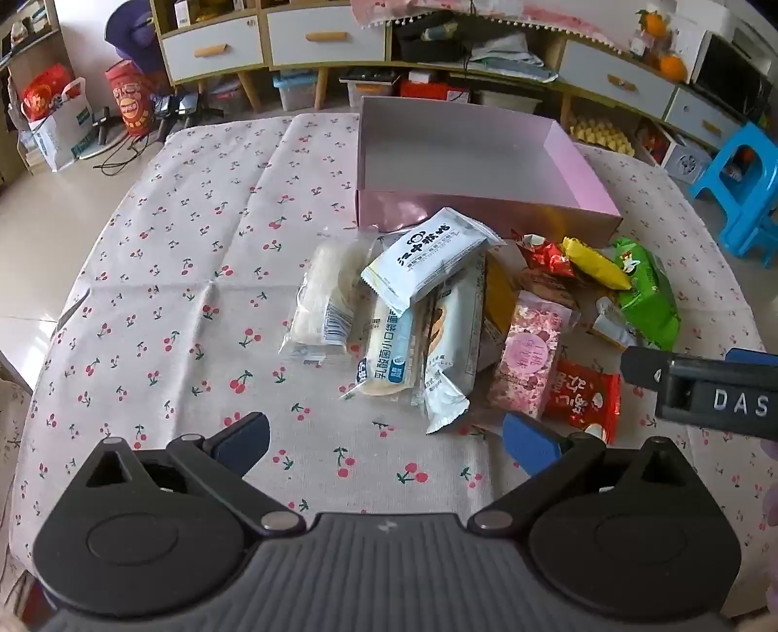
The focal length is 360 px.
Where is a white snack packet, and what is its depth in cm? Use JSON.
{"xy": [433, 249], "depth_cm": 22.6}
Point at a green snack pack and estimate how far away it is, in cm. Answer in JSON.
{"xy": [646, 306], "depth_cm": 21.8}
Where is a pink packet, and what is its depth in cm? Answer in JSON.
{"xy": [520, 387], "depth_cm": 20.3}
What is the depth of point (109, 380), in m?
0.224
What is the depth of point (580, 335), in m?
0.258
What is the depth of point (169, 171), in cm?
36.1
